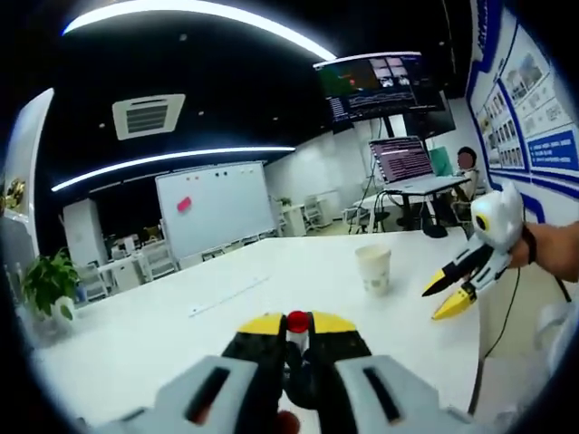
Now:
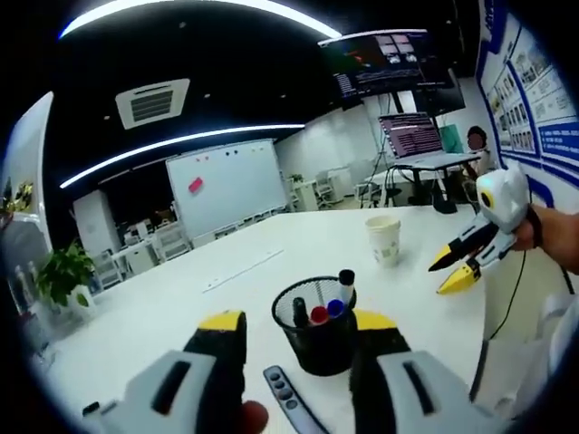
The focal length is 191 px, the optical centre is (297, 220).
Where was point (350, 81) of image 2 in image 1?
[342, 105]
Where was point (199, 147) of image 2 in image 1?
[190, 165]
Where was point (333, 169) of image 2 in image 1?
[322, 193]
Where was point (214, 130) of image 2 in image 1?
[205, 149]
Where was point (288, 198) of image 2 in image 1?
[276, 222]
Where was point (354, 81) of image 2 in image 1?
[347, 105]
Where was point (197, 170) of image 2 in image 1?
[187, 190]
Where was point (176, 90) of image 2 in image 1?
[171, 105]
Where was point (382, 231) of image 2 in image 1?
[373, 261]
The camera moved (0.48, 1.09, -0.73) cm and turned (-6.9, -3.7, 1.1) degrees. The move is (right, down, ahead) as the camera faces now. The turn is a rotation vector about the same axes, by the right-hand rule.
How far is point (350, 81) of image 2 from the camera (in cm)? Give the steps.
Match in image 1: (342, 105)
Lens distortion: too large to triangulate
Estimated depth ~ 67.1 cm
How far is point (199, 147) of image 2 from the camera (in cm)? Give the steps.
Match in image 1: (190, 165)
Lens distortion: too large to triangulate
Estimated depth ~ 462.8 cm
